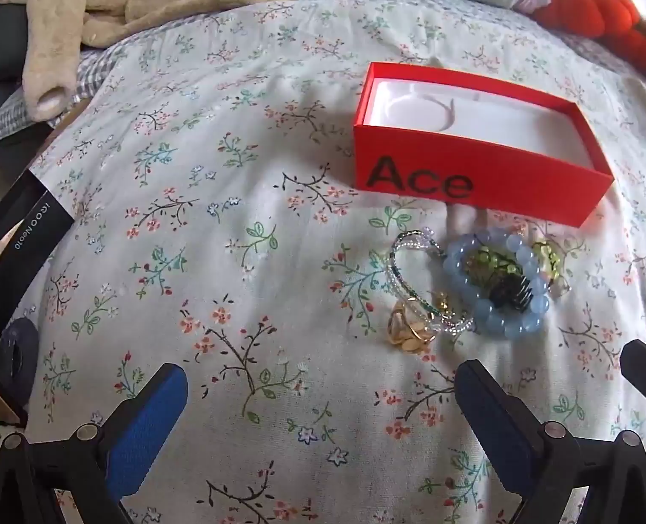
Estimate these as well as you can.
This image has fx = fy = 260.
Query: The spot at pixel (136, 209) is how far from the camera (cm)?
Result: 21.4cm.
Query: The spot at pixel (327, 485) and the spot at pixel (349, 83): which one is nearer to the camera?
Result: The spot at pixel (327, 485).
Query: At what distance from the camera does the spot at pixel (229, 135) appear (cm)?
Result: 25.3cm.
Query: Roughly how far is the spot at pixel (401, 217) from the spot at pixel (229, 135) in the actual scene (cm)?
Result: 16.6cm.
